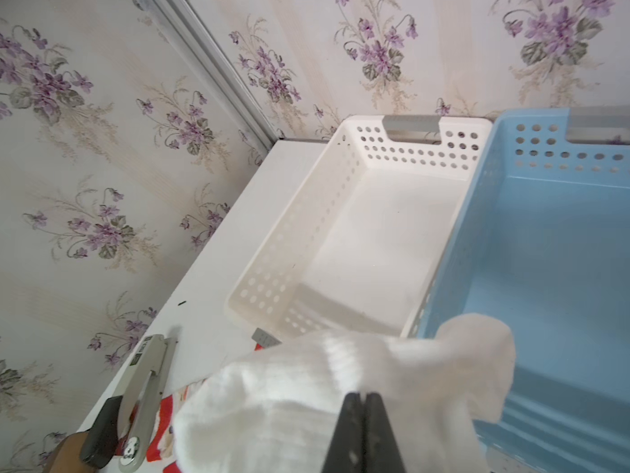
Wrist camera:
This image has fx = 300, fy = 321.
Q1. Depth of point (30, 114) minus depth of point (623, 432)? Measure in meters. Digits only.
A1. 0.269

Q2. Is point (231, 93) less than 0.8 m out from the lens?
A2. Yes

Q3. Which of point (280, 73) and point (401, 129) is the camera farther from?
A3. point (280, 73)

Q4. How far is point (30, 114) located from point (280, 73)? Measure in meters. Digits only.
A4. 0.343

